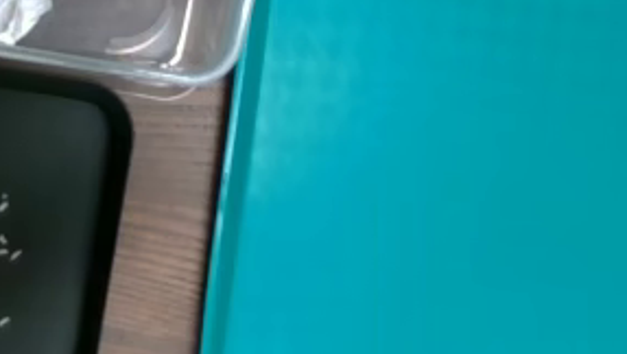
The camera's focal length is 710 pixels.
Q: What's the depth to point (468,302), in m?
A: ~0.435 m
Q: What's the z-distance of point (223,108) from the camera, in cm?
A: ~38.3 cm
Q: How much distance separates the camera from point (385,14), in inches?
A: ~15.9 in
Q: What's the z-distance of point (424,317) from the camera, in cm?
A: ~42.8 cm
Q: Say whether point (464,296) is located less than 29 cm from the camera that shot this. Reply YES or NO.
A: NO
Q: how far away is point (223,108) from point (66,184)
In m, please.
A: ~0.094 m
